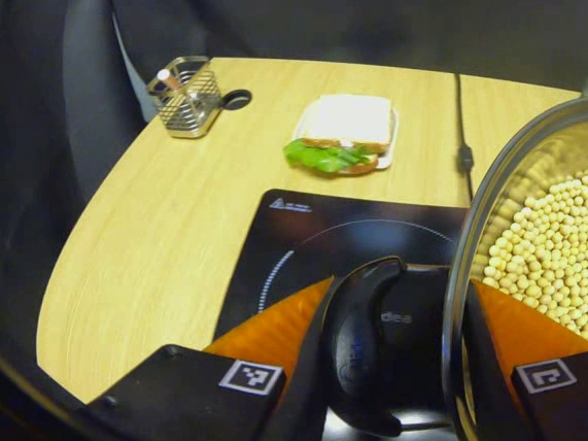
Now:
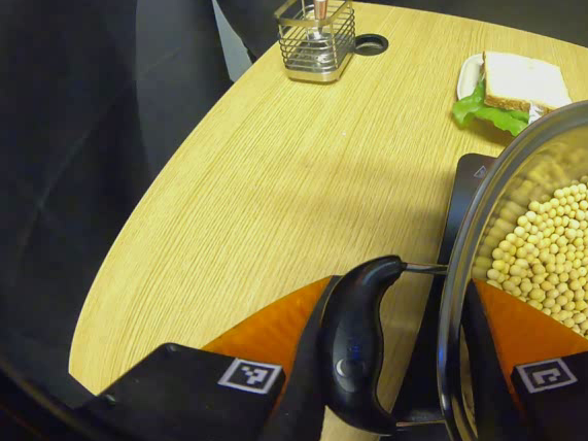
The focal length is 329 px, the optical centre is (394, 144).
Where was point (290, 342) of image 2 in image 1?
on the gripper
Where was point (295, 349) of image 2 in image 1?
on the gripper
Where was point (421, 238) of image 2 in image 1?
hidden
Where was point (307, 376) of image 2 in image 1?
on the gripper
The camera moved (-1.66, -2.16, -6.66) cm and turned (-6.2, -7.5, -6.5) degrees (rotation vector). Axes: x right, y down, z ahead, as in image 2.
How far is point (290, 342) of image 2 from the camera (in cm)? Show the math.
Match in image 1: it moves with the camera, so can't triangulate
Depth by eye: about 8.8 cm
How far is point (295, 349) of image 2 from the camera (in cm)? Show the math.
Match in image 1: it moves with the camera, so can't triangulate
Depth by eye: about 8.3 cm
